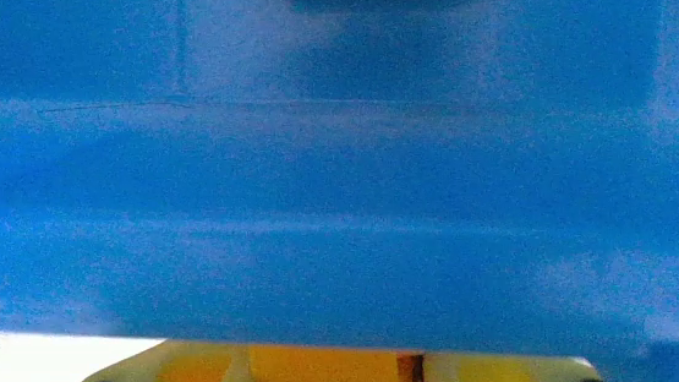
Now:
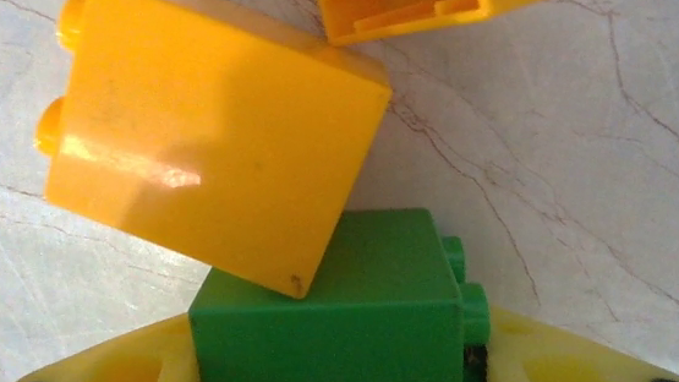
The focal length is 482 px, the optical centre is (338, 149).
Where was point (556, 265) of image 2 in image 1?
out of view
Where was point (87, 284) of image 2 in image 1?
out of view
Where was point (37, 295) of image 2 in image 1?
out of view
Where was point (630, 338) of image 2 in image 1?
out of view
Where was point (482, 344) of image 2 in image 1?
on the gripper
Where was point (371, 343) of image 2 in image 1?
out of view
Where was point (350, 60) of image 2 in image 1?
out of view
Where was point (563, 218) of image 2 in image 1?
out of view
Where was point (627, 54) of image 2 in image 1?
out of view
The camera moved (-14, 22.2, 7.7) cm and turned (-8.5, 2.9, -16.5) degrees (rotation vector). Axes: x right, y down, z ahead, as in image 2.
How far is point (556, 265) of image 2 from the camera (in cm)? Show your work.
Same point in image 1: out of view, so can't triangulate
Depth ≈ 9.6 cm
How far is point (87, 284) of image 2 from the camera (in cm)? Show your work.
Same point in image 1: out of view, so can't triangulate
Depth ≈ 10.5 cm
